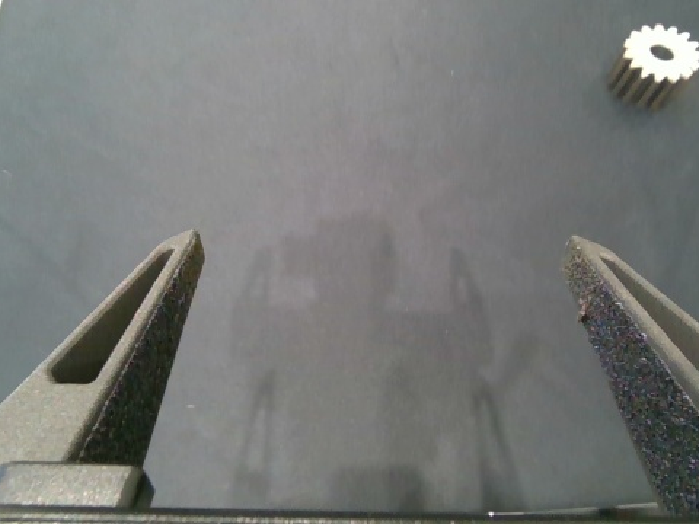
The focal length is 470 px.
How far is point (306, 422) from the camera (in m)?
0.227
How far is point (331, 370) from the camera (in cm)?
23.6
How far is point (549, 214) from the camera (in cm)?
26.4
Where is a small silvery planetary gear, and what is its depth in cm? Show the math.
Position in the image: (658, 63)
Edges: (623, 52), (686, 80)
Size in the image = sqrt((686 - 623)^2 + (80 - 52)^2) = 69 px
Real size: about 3.8 cm
Distance = focal length * real size / size in the image = 470 * 3.8 / 69 = 25.9 cm
